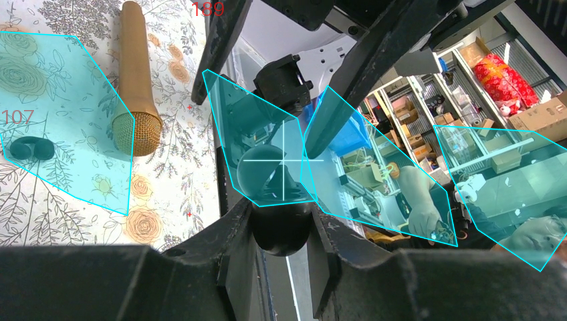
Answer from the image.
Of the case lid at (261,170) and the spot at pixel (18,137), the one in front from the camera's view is the case lid at (261,170).
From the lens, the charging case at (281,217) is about 10.6 cm away.
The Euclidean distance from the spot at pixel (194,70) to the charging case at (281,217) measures 44.5 cm.
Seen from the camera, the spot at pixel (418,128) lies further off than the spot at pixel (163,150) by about 370.6 cm.
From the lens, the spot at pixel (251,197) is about 11.8 cm away.
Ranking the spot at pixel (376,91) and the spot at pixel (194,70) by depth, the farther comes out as the spot at pixel (376,91).
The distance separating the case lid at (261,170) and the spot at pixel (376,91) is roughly 454.4 cm.
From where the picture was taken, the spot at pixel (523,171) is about 332.1 cm away.
